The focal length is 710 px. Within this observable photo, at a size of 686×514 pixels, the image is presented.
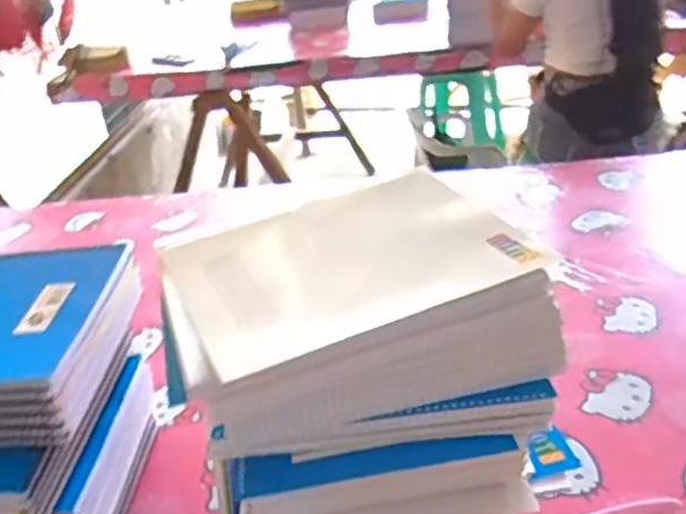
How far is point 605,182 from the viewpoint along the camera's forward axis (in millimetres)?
1221

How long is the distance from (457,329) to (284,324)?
0.390 feet

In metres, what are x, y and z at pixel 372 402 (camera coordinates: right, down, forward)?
(0.021, 0.104, 0.501)

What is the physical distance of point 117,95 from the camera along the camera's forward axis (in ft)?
7.29

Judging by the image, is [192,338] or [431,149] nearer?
[192,338]

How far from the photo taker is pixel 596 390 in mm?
767

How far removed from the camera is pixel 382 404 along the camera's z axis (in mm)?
505

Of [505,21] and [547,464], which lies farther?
[505,21]

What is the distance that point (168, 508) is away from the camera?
0.69 meters

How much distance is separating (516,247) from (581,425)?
0.30 m

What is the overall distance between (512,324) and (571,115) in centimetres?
141.2

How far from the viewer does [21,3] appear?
5.653 feet

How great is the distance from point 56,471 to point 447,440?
0.985 ft

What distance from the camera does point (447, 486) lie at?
1.765 ft

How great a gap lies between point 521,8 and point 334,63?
660 millimetres

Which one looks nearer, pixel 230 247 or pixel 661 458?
pixel 230 247

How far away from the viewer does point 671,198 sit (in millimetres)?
1165

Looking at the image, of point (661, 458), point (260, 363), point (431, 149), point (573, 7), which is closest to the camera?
point (260, 363)

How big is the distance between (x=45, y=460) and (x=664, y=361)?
2.105 ft

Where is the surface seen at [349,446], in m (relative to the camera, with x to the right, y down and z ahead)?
(0.005, 0.136, 0.505)

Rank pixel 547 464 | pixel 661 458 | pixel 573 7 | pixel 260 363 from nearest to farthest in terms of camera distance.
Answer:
pixel 260 363 → pixel 547 464 → pixel 661 458 → pixel 573 7

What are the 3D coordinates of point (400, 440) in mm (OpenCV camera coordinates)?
(42, 132, 506)

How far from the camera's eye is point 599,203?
3.813 feet
